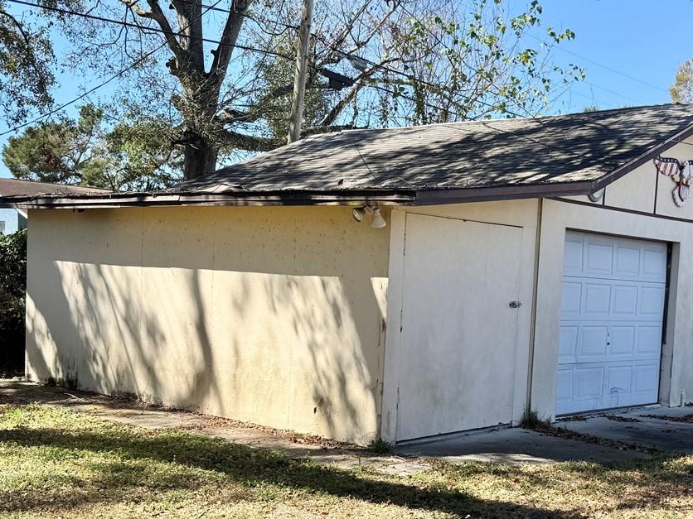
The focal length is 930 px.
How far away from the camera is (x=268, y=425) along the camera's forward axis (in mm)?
9779

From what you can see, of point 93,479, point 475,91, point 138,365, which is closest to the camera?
point 93,479

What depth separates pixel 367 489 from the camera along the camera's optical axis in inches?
279

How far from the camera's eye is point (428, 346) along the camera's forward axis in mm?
8988

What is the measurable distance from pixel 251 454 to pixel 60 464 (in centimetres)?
161

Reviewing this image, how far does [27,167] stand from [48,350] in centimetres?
3475

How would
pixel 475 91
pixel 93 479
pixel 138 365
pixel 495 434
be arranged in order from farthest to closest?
pixel 475 91, pixel 138 365, pixel 495 434, pixel 93 479

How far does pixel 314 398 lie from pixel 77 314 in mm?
4397

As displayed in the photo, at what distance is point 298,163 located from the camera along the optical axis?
1244 centimetres

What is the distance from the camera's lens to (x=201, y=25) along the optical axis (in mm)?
19868

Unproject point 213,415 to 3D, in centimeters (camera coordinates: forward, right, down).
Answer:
(1045, -147, 175)

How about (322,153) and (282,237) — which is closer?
(282,237)

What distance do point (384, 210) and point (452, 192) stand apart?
2.35 ft

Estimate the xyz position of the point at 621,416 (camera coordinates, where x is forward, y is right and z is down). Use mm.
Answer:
(11362, 3465, 1981)

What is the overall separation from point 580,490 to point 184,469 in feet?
10.6

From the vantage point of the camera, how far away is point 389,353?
8.62 m

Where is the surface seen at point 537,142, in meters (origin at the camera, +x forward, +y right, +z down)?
(10.75, 2.21, -1.35)

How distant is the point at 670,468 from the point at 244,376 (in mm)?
4533

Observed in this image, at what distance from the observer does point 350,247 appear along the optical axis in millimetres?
8967

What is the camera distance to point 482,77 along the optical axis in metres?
22.0

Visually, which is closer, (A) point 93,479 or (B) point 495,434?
(A) point 93,479

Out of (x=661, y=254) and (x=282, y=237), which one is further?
(x=661, y=254)

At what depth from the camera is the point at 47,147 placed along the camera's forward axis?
123 ft
